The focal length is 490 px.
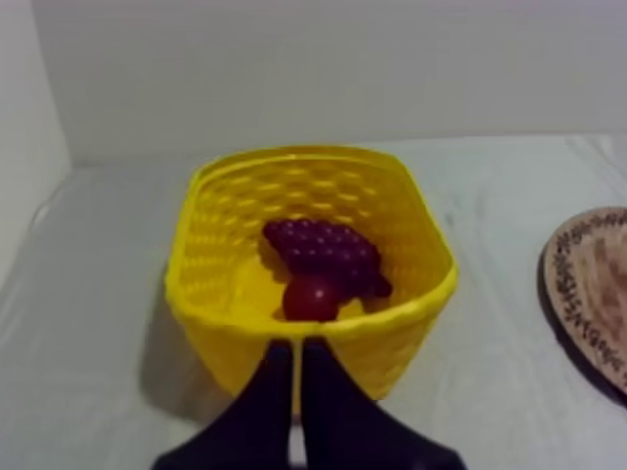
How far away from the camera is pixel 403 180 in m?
0.390

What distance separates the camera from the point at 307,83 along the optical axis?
0.632m

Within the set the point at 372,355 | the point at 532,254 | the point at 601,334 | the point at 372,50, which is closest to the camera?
the point at 372,355

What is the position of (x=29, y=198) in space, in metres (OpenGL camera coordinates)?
(-0.369, 0.049, -0.553)

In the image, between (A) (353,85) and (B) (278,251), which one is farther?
(A) (353,85)

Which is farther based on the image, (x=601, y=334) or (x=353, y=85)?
(x=353, y=85)

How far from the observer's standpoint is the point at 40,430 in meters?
0.315

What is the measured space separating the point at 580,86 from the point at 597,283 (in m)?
0.389

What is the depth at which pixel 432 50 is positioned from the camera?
610 mm

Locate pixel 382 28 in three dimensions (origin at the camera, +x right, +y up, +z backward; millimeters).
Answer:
(93, 272, -593)

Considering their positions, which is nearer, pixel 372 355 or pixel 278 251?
pixel 372 355

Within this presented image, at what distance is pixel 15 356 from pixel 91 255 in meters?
0.154

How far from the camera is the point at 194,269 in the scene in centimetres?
35.4

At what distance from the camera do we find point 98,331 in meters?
0.404

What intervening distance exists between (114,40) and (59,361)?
435 mm

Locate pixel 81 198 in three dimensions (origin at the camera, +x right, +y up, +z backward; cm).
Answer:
(-31.7, 5.1, -61.0)

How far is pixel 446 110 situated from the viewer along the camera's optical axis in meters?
0.658

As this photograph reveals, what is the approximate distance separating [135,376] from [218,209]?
0.530 ft

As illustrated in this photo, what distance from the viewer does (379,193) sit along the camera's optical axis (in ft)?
1.382

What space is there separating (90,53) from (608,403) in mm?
714

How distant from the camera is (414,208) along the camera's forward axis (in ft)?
1.204

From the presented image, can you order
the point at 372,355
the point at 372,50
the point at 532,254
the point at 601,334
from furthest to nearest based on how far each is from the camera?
the point at 372,50 > the point at 532,254 > the point at 601,334 > the point at 372,355

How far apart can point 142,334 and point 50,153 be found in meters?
0.372
